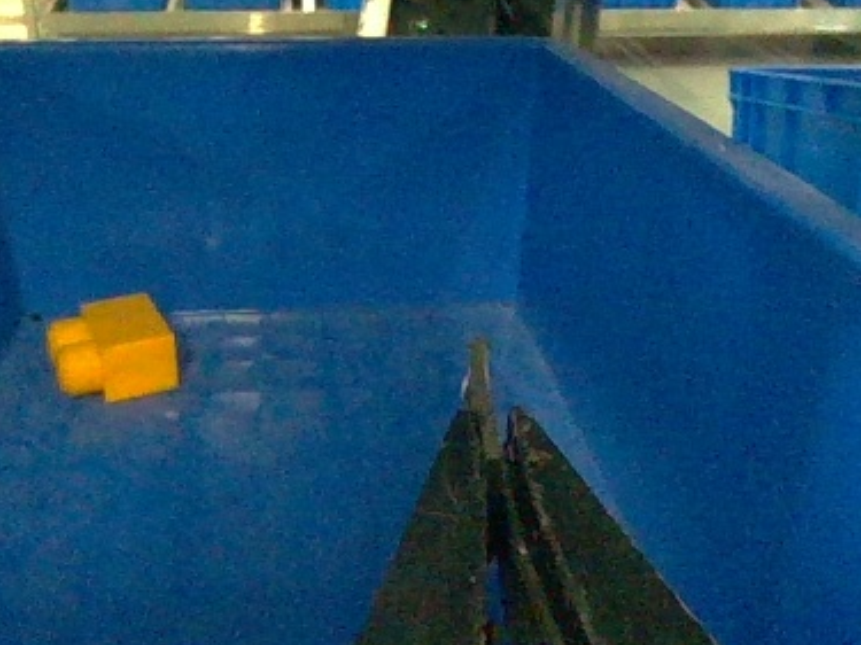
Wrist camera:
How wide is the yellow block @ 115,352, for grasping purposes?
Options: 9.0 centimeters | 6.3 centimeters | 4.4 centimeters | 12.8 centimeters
6.3 centimeters
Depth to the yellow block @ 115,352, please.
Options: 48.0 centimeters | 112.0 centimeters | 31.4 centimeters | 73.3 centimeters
48.0 centimeters
